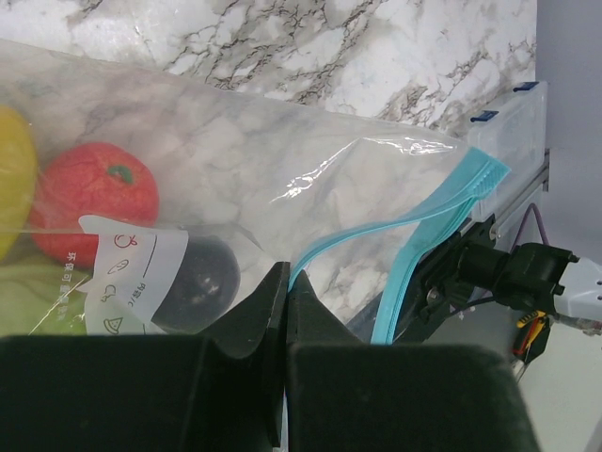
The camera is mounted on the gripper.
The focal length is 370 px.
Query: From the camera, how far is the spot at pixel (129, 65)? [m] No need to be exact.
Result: 0.24 meters.
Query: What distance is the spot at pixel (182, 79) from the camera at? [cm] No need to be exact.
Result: 26 centimeters.
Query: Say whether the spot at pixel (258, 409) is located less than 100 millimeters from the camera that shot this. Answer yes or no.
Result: Yes.
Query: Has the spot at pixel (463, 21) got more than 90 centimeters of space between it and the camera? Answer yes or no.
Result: No.
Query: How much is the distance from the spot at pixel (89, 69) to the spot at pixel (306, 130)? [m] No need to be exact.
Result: 0.18 meters.
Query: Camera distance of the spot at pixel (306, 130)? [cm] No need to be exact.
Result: 34 centimeters.
